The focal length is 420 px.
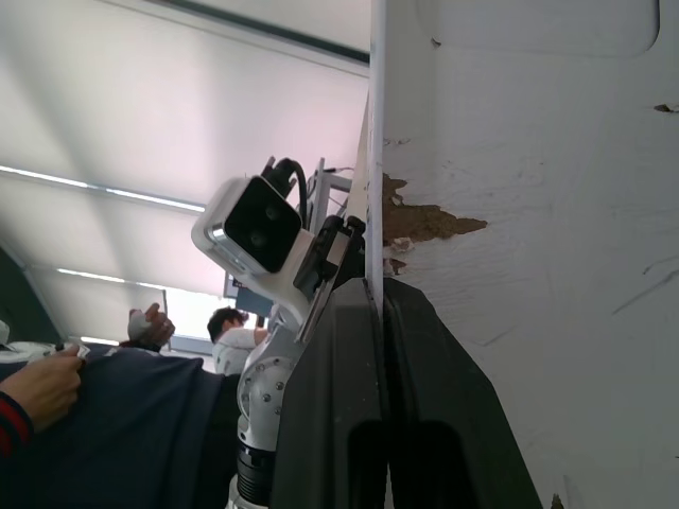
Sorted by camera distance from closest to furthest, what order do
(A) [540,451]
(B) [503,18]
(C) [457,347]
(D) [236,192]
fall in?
(C) [457,347] < (A) [540,451] < (B) [503,18] < (D) [236,192]

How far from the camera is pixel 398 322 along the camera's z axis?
0.239 ft

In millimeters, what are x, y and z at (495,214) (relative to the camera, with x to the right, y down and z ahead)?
(46, -11, 120)

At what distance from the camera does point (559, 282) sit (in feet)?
0.380

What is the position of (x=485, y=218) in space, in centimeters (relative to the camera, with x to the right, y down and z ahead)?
(4.3, -1.0, 11.9)

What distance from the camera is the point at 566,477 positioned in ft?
0.332

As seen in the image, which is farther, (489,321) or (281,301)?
(281,301)

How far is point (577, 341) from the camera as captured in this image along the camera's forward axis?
11.1cm

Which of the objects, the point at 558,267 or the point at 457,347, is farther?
the point at 558,267

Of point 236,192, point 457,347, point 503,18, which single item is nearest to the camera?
point 457,347

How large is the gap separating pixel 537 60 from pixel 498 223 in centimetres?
6.3

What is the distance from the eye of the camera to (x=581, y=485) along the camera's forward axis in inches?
3.97

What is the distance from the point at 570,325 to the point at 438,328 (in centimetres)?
6.2

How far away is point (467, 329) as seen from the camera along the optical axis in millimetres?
110

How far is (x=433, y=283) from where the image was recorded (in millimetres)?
113

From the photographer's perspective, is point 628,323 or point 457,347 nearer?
point 457,347

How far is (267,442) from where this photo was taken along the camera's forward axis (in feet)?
1.059

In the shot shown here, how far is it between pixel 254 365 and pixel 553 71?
0.279 metres

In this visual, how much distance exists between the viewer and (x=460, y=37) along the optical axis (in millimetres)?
140

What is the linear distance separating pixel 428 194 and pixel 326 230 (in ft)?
0.369

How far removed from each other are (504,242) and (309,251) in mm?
129

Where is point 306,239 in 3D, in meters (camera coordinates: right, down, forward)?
(-0.016, -0.008, 0.238)
